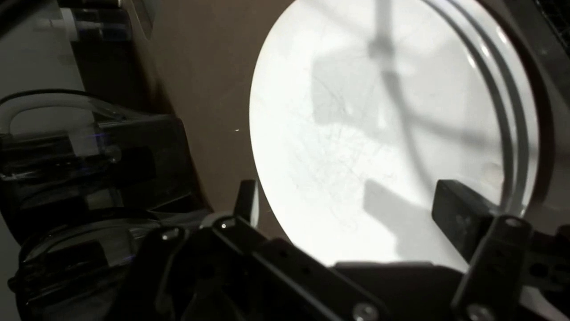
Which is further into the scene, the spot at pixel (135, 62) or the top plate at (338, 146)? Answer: the spot at pixel (135, 62)
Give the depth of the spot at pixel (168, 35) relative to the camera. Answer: 511 millimetres
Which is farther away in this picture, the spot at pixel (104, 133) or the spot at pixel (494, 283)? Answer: the spot at pixel (104, 133)
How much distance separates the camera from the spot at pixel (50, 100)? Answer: 444 millimetres
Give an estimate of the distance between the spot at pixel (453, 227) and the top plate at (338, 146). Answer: 103 millimetres
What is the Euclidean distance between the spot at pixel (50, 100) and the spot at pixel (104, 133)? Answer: 82 millimetres
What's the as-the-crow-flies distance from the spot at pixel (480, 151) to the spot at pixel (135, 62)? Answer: 721 millimetres
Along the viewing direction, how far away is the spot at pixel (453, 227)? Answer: 142 millimetres
